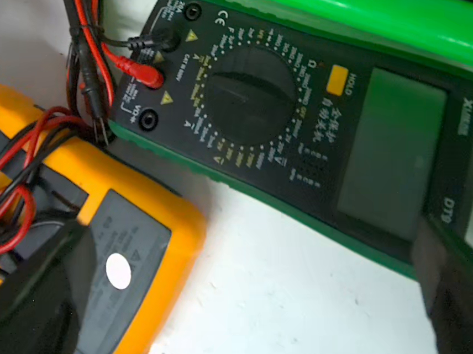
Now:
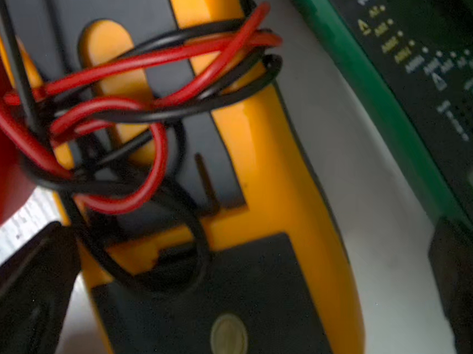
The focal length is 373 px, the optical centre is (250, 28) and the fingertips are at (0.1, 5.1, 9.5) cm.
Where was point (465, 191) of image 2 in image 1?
[339, 219]
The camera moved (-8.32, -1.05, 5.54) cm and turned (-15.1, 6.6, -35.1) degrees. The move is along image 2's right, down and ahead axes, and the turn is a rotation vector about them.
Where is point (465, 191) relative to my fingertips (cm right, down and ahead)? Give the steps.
Match in image 1: (339, 219)
Lens distortion: small
Corrected for the turn = (339, 219) rotated by (15.1, -6.6, 35.1) degrees = (205, 114)
Shift in x = 205 - 465 = -260 px
Pixels from centre = 205 - 250 = -45 px
Depth = (focal length * move right - pixels from centre * move ahead) / shift = (373 * (-8.32) - (-45) * 5.54) / (-260) = (-3103.36 - (-249.3)) / (-260) = -2854.06 / (-260) = 11.0 cm
Right of the camera: about 6.4 cm
Down from the camera: about 4.5 cm
From the fingertips = (right, down, depth) - fingertips = (6.4, 4.5, 11.0) - (0.1, 5.1, 9.5) = (6.3, -0.6, 1.5) cm
Between the fingers? no
